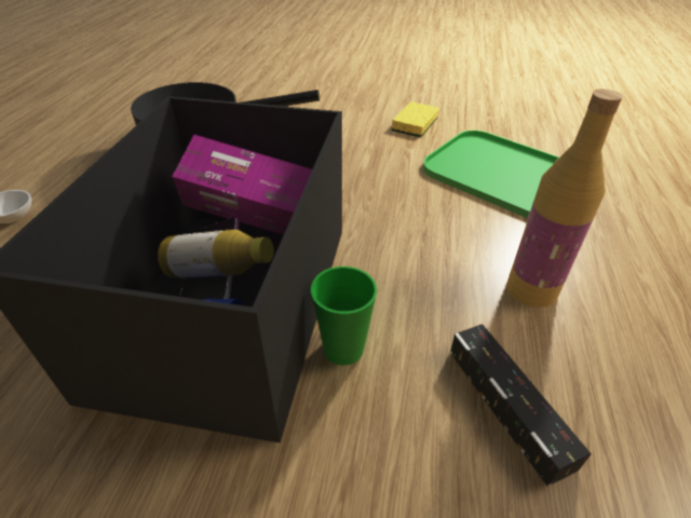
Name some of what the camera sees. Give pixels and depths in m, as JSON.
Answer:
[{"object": "cup", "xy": [343, 326], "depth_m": 0.541}, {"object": "sponge", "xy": [415, 119], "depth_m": 1.071}, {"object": "box", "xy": [240, 183], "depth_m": 0.625}]

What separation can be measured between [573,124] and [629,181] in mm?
247

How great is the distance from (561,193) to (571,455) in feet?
0.960

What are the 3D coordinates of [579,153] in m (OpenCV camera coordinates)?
(0.271, -0.122, 0.547)

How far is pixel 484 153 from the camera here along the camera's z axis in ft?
3.298

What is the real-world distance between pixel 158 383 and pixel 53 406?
0.579ft

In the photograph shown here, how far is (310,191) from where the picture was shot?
523 millimetres

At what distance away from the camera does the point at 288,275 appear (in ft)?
1.551

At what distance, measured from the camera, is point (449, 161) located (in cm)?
98.1

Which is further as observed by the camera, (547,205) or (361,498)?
(547,205)

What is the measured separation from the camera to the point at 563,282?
65.9 cm

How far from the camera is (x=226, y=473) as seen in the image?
505mm

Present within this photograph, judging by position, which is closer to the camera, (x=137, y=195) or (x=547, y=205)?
(x=547, y=205)

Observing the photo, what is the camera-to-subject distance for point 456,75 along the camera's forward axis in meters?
1.339

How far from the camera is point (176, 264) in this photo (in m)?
0.584

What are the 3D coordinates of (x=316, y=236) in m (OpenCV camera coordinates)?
(-0.036, -0.028, 0.591)

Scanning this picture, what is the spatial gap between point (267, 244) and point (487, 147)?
0.654 m
